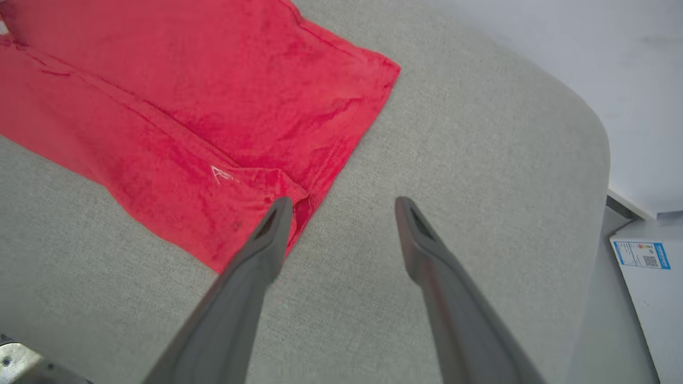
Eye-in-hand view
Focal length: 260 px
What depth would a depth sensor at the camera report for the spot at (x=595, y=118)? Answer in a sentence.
The photo places the spot at (x=595, y=118) at a depth of 342 mm.
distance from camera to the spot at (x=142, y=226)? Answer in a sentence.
The spot at (x=142, y=226) appears at a camera distance of 203 mm.
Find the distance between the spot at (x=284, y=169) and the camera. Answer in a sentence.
The z-distance from the camera to the spot at (x=284, y=169) is 222 mm.
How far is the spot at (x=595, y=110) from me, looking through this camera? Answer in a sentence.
The spot at (x=595, y=110) is at a depth of 509 mm.
